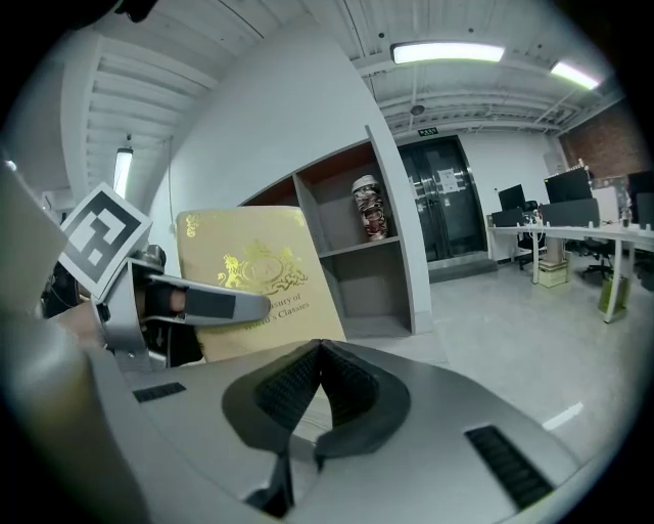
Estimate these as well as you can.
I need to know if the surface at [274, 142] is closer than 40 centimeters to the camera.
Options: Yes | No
No
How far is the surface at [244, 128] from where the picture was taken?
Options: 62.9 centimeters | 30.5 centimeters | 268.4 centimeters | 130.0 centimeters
62.9 centimeters
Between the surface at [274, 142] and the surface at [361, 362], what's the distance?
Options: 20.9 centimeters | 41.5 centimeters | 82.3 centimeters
82.3 centimeters
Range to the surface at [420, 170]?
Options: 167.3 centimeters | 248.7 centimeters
248.7 centimeters
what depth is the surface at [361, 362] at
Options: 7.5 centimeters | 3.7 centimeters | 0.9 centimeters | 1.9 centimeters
7.5 centimeters
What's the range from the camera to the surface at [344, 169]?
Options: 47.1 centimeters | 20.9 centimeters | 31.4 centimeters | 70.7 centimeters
47.1 centimeters
